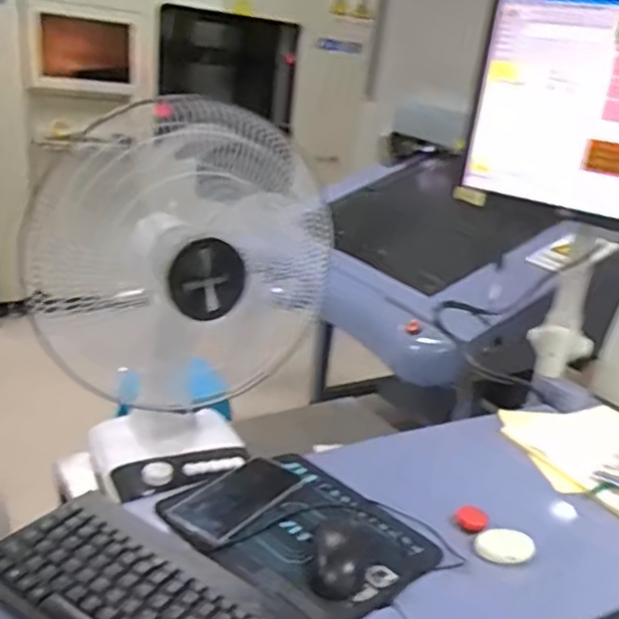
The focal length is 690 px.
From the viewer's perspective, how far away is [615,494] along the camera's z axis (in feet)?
2.72

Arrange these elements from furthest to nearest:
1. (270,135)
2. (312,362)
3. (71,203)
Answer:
(312,362) > (270,135) > (71,203)

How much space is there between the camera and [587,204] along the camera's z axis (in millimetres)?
1009

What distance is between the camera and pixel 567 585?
692mm

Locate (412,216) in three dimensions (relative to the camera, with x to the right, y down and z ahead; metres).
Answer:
(0.343, -0.304, 2.333)

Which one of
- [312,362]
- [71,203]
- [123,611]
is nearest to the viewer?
[123,611]

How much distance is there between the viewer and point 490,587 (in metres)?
0.68

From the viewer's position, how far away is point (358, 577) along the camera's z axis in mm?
640

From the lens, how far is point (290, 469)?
82.2cm

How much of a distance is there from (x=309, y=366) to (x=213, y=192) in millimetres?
1723

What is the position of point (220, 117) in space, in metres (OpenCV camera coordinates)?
(-0.132, -0.283, 1.067)

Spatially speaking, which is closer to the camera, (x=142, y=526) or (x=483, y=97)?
(x=142, y=526)

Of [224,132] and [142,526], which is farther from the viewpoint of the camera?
[224,132]

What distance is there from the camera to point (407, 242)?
7.730 ft

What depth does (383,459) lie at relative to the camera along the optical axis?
0.90 metres

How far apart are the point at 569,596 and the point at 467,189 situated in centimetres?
65.1

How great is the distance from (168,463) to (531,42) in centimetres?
87.7

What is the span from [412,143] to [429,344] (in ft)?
3.59

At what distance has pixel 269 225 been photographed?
1148 mm

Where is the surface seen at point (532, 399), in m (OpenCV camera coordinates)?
(0.373, 0.151, 1.130)

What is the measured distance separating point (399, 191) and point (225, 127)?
133.0 cm

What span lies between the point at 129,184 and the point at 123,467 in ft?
1.56

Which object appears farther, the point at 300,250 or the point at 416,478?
the point at 300,250
